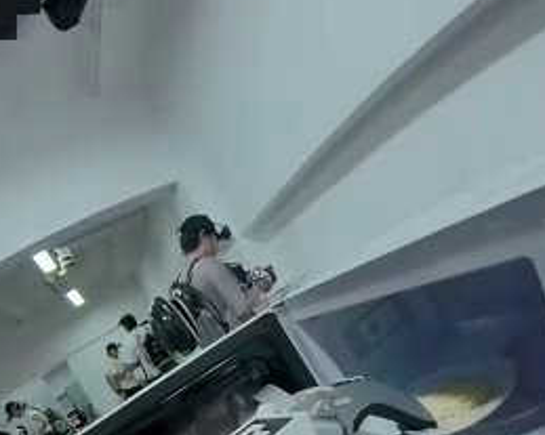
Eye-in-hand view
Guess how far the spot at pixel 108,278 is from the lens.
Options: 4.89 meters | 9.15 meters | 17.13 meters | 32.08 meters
4.89 meters

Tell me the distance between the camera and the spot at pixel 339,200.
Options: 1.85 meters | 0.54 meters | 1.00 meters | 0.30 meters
1.85 meters

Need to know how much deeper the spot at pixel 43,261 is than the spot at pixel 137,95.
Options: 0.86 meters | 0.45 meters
0.86 meters

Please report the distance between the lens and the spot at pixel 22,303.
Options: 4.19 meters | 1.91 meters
4.19 meters

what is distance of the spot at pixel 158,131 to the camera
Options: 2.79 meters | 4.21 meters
2.79 meters

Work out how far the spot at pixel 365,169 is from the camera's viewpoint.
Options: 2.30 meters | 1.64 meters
1.64 meters

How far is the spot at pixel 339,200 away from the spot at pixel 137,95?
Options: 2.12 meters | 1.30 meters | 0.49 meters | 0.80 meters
2.12 meters

